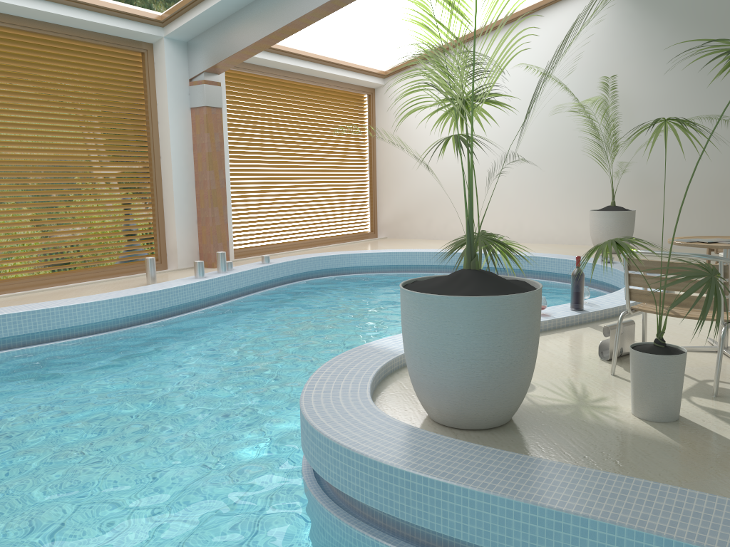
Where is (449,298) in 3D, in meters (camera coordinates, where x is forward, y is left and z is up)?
(2.68, -0.36, -0.11)

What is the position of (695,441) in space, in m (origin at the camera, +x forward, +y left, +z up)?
(2.70, -1.41, -0.72)

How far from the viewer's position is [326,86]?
11.5m

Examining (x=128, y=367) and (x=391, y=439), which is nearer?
(x=391, y=439)

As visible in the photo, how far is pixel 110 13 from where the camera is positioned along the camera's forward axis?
7502mm

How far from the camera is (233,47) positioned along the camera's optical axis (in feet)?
26.4

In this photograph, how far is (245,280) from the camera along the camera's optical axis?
7.91 m

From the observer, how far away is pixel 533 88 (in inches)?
430

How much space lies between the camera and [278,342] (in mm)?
5618

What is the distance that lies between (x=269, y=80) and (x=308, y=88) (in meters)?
1.08

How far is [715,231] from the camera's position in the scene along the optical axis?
31.7ft

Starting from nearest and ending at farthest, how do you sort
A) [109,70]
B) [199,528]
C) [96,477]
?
[199,528] → [96,477] → [109,70]

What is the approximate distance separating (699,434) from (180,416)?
281 centimetres

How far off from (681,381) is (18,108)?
734 centimetres

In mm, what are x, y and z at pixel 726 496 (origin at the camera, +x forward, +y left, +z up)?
(2242, -1283, -790)

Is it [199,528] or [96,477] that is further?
[96,477]

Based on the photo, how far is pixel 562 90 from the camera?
35.0 ft

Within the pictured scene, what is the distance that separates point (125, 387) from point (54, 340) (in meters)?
1.84

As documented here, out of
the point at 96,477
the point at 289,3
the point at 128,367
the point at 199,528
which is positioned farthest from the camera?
the point at 289,3

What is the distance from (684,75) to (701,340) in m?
6.79

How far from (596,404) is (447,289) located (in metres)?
1.02

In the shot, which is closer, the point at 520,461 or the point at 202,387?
the point at 520,461

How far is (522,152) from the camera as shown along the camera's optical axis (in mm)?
11187
